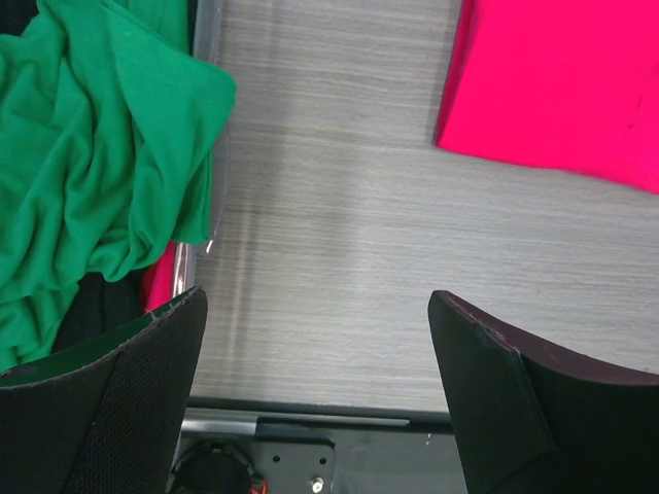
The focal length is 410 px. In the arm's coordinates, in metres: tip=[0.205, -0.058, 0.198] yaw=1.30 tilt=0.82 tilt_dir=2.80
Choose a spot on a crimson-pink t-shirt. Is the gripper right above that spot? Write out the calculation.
Crimson-pink t-shirt: at (567, 82)
Going straight down, the gripper lands at: (306, 257)
Offset right in the picture ≈ 0.210 m
Offset up in the picture ≈ 0.141 m
Picture right, in the arm's axes = (cos(yaw), sin(yaw)) = (cos(1.30), sin(1.30)) = (0.267, 0.964)
Picture up, in the arm's axes = (-sin(yaw), cos(yaw)) = (-0.964, 0.267)
Move = offset right × picture right + offset up × picture up = 0.210 × (0.267, 0.964) + 0.141 × (-0.964, 0.267) = (-0.080, 0.240) m
Goal = tip + move = (0.205, -0.058) + (-0.080, 0.240) = (0.125, 0.182) m
Length of the move = √((-0.080)² + 0.240²) = 0.253 m
Lined up (within 0.02 m)? 0.253 ≥ 0.02, so no
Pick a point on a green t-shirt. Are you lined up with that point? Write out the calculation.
Green t-shirt: at (93, 154)
Going straight down, the gripper lands at: (306, 257)
Offset right in the picture ≈ -0.128 m
Offset up in the picture ≈ 0.067 m
Picture right, in the arm's axes = (cos(yaw), sin(yaw)) = (cos(1.30), sin(1.30)) = (0.267, 0.964)
Picture up, in the arm's axes = (-sin(yaw), cos(yaw)) = (-0.964, 0.267)
Move = offset right × picture right + offset up × picture up = -0.128 × (0.267, 0.964) + 0.067 × (-0.964, 0.267) = (-0.099, -0.106) m
Goal = tip + move = (0.205, -0.058) + (-0.099, -0.106) = (0.106, -0.164) m
Length of the move = √((-0.099)² + (-0.106)²) = 0.145 m
Lined up (within 0.02 m)? 0.145 ≥ 0.02, so no
